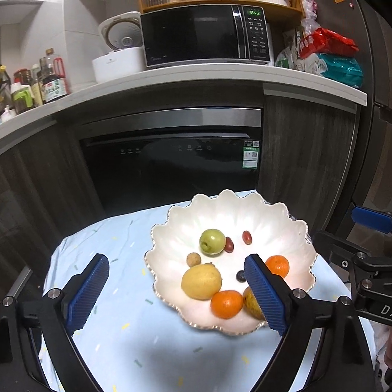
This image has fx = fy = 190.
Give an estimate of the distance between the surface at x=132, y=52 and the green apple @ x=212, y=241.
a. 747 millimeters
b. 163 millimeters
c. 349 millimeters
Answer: a
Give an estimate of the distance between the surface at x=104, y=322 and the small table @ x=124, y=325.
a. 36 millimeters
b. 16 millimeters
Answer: a
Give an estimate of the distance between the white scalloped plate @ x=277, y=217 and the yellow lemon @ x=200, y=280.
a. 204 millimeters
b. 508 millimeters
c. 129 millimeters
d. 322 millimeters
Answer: a
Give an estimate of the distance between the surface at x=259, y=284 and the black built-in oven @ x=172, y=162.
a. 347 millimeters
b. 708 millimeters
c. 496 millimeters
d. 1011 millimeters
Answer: c
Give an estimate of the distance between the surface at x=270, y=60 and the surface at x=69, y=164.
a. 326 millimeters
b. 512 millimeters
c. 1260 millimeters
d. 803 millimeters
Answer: d
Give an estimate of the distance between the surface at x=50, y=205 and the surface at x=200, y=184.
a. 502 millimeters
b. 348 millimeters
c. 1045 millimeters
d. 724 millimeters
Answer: a
